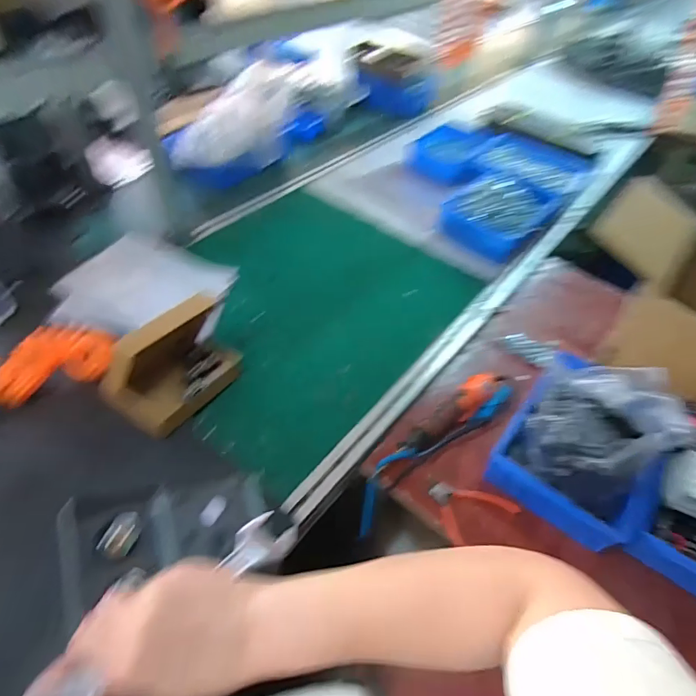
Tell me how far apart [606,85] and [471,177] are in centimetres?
128.9

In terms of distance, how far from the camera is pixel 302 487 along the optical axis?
0.660m

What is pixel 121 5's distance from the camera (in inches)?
27.51

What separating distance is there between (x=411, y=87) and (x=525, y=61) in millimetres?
942

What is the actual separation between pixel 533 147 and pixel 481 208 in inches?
16.85

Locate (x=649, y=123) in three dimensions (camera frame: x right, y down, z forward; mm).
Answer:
(1295, -966, 1921)

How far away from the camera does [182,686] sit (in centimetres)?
25.1

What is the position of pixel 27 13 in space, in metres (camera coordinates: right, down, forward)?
(-0.475, -0.495, 0.649)

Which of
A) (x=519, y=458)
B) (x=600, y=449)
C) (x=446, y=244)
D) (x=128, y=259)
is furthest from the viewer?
(x=446, y=244)

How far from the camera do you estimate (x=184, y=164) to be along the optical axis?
105.1 centimetres

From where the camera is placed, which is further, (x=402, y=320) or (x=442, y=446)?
(x=402, y=320)

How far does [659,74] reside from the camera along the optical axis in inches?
73.56

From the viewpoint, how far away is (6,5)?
635mm

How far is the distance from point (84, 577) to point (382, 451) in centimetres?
52.5

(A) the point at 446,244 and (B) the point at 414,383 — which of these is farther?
(A) the point at 446,244

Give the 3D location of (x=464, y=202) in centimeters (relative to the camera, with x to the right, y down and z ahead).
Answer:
(28.5, -35.6, 108.3)

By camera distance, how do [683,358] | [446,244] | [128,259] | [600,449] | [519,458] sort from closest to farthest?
[600,449] < [519,458] < [683,358] < [128,259] < [446,244]

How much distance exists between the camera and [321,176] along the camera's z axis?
1.323m

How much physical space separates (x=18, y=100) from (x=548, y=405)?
126.3 cm

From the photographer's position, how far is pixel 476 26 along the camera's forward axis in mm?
2087

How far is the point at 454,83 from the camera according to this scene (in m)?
2.102

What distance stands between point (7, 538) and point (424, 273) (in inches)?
38.77
